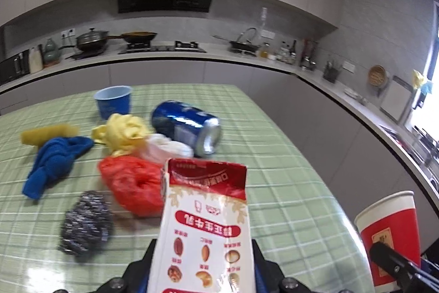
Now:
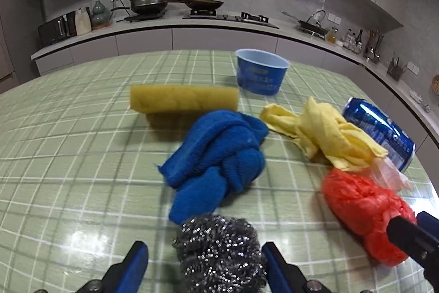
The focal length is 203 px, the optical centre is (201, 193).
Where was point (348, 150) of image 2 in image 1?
[122, 142]
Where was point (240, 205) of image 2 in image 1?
[58, 186]
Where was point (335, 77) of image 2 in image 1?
[212, 88]
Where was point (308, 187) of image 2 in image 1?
hidden
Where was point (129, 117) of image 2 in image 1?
[30, 148]
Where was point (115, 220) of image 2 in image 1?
[9, 199]
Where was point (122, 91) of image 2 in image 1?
hidden
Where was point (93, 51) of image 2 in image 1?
[43, 88]
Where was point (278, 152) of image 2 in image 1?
[94, 156]
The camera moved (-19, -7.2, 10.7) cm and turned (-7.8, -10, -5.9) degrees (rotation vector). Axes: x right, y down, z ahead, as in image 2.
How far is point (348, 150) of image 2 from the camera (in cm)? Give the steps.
In image 1: (122, 142)
Lens distortion: too large to triangulate
Depth by eye: about 14.8 cm
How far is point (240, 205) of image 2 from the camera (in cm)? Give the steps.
In image 1: (58, 186)
Lens distortion: too large to triangulate
Depth by eye: about 15.8 cm
